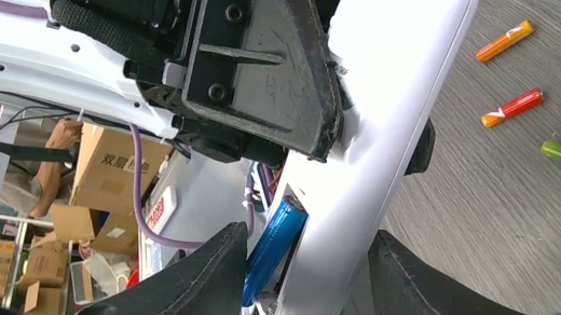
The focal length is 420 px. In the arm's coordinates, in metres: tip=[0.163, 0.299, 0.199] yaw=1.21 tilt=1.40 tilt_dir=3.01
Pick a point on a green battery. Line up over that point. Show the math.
Green battery: pixel (557, 150)
Going straight down, the gripper lands at: (307, 232)
Gap right in the picture ~ 0.027 m
Gap up in the picture ~ 0.081 m
Picture right, in the arm's axes = (cos(yaw), sin(yaw)) = (cos(1.21), sin(1.21)) = (0.353, 0.936)
Picture up, in the arm's axes = (-sin(yaw), cos(yaw)) = (-0.936, 0.353)
Move = gap right * picture right + gap up * picture up = 0.027 * (0.353, 0.936) + 0.081 * (-0.936, 0.353) = (-0.066, 0.054) m
New position = tip + move = (0.163, 0.299) + (-0.066, 0.054) = (0.097, 0.353) m
Length of the move = sqrt((-0.066)**2 + 0.054**2) = 0.085 m
Already lined up (within 0.02 m)? 0.085 >= 0.02, so no
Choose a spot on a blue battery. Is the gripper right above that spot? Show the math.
Blue battery: pixel (286, 224)
Going straight down, the gripper lands at: (307, 232)
Gap right in the picture ~ 0.007 m, after correcting for the viewing angle (in raw pixels, the point is left of the landing spot)
Gap up in the picture ~ -0.002 m
Picture right, in the arm's axes = (cos(yaw), sin(yaw)) = (cos(1.21), sin(1.21)) = (0.353, 0.936)
Picture up, in the arm's axes = (-sin(yaw), cos(yaw)) = (-0.936, 0.353)
Move = gap right * picture right + gap up * picture up = 0.007 * (0.353, 0.936) + (-0.002) * (-0.936, 0.353) = (0.004, 0.006) m
New position = tip + move = (0.163, 0.299) + (0.004, 0.006) = (0.167, 0.305) m
Length of the move = sqrt(0.004**2 + 0.006**2) = 0.007 m
Lined up (within 0.02 m)? 0.007 < 0.02, so yes
